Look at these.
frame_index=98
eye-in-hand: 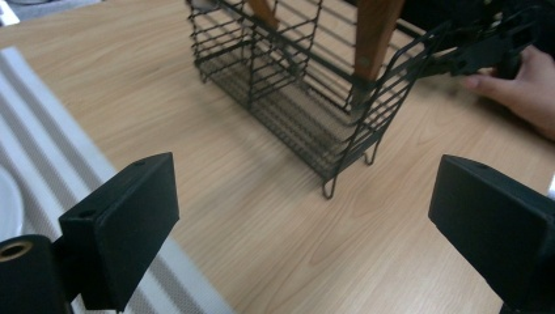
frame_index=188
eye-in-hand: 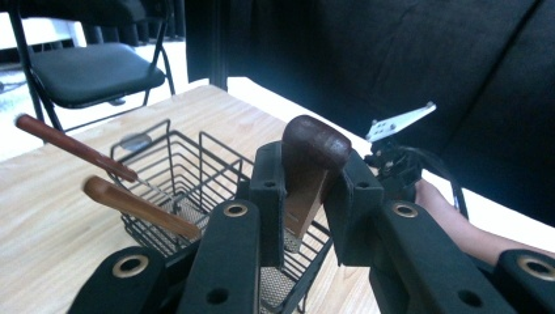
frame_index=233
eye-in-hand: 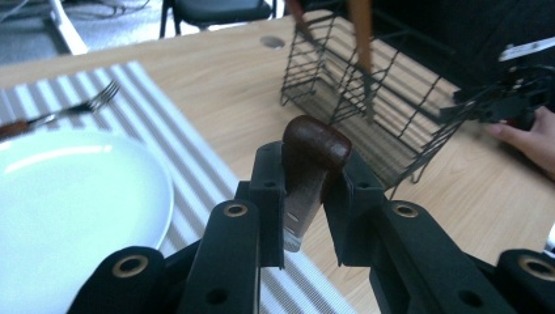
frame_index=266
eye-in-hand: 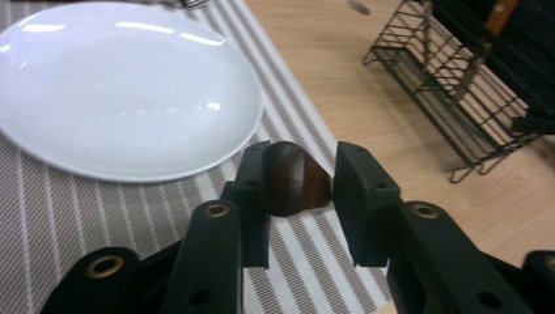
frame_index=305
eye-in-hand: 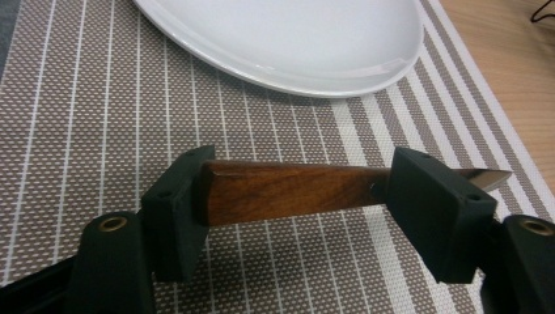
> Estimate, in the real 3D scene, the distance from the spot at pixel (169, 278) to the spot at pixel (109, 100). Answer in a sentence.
Taking depth into account, the spot at pixel (169, 278) and the spot at pixel (109, 100) are 9.3 centimeters apart.
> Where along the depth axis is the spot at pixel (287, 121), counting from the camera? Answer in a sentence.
From where the picture was taken, the spot at pixel (287, 121) is about 15.2 centimeters away.
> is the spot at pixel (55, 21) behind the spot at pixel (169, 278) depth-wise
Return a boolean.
True
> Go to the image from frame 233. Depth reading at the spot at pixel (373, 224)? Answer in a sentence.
Relative to the camera, the spot at pixel (373, 224) sits at a depth of 7.7 centimeters.
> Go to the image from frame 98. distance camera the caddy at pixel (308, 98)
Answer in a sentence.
Along the camera's viewing axis, the caddy at pixel (308, 98) is 33.6 centimeters out.
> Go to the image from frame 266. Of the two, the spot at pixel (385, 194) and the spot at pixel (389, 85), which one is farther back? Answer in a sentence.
In terms of distance to the camera, between the spot at pixel (385, 194) and the spot at pixel (389, 85) the larger belongs to the spot at pixel (389, 85).
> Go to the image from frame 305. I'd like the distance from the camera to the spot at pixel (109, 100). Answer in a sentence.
The camera is separated from the spot at pixel (109, 100) by 12.8 centimeters.
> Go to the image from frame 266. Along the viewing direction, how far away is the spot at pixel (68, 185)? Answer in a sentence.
The spot at pixel (68, 185) sits 18.3 centimeters from the camera.
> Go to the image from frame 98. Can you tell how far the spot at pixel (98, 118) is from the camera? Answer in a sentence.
The spot at pixel (98, 118) has a depth from the camera of 29.0 centimeters.
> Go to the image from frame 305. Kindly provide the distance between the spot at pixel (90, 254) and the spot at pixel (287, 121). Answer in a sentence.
The Euclidean distance from the spot at pixel (90, 254) to the spot at pixel (287, 121) measures 11.1 centimeters.
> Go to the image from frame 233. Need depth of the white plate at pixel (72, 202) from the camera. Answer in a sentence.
The depth of the white plate at pixel (72, 202) is 26.6 centimeters.
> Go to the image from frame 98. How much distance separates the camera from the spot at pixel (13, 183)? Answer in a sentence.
The distance between the lens and the spot at pixel (13, 183) is 21.9 centimeters.
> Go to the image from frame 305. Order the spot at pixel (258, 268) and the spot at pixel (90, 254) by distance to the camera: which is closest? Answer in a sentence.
Between the spot at pixel (258, 268) and the spot at pixel (90, 254), the one that comes first in depth is the spot at pixel (90, 254).
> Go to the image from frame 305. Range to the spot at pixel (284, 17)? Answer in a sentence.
The z-distance from the camera to the spot at pixel (284, 17) is 18.4 centimeters.
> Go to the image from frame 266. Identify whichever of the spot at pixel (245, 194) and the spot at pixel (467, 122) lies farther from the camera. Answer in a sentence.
Of the spot at pixel (245, 194) and the spot at pixel (467, 122), the more remote from the camera is the spot at pixel (467, 122).
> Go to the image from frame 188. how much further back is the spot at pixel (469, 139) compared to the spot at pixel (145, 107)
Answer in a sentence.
Behind the spot at pixel (145, 107), at a greater camera distance, sits the spot at pixel (469, 139), by 52.8 centimeters.
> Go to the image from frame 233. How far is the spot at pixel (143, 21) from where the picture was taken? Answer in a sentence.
Along the camera's viewing axis, the spot at pixel (143, 21) is 177.3 centimeters out.
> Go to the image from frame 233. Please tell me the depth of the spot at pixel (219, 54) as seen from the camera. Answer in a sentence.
The estimated depth of the spot at pixel (219, 54) from the camera is 48.9 centimeters.
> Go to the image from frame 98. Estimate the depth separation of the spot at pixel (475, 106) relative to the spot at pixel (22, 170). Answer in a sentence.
Subtracting the depth of the spot at pixel (22, 170) from that of the spot at pixel (475, 106) gives 11.8 centimeters.
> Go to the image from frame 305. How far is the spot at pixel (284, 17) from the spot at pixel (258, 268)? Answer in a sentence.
From the spot at pixel (284, 17) to the spot at pixel (258, 268) it is 15.3 centimeters.
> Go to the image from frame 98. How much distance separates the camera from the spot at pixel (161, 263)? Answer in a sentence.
Looking through the camera, the spot at pixel (161, 263) is about 21.2 centimeters away.
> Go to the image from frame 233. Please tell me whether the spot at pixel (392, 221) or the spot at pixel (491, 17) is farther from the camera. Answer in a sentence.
Of the spot at pixel (392, 221) and the spot at pixel (491, 17), the camera is farther from the spot at pixel (491, 17).
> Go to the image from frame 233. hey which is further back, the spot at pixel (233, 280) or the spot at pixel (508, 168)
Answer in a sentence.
Of the spot at pixel (233, 280) and the spot at pixel (508, 168), the more remote from the camera is the spot at pixel (508, 168).
